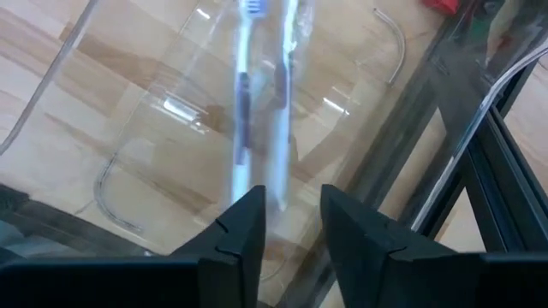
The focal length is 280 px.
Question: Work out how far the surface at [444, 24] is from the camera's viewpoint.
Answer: Estimated at 20.7 centimeters.

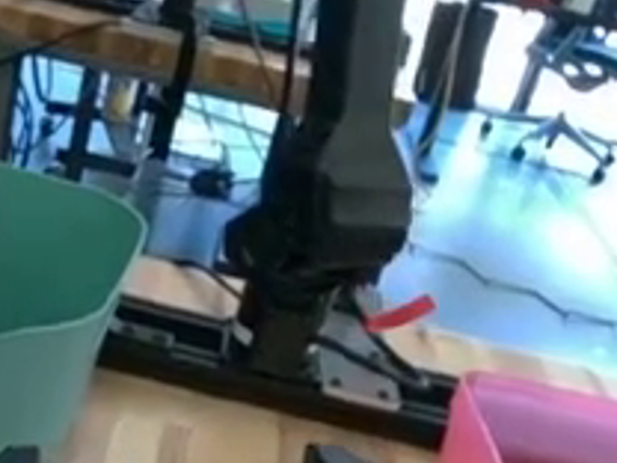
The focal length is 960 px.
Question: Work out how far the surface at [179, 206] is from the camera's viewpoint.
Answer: Estimated at 279.8 centimeters.

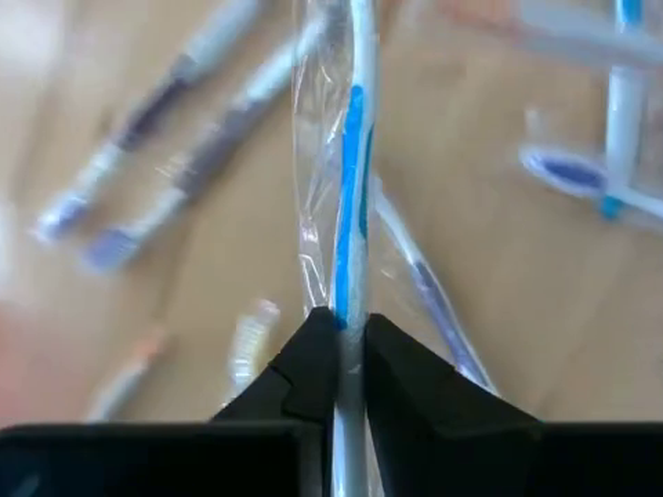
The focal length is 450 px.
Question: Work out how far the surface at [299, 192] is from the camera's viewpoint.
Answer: Estimated at 22.0 centimeters.

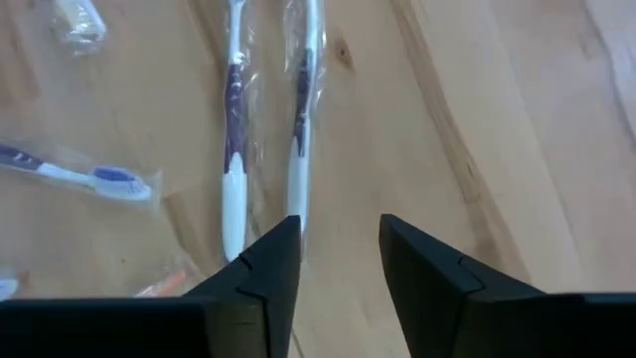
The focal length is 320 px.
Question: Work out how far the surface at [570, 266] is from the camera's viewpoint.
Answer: Estimated at 18.9 centimeters.

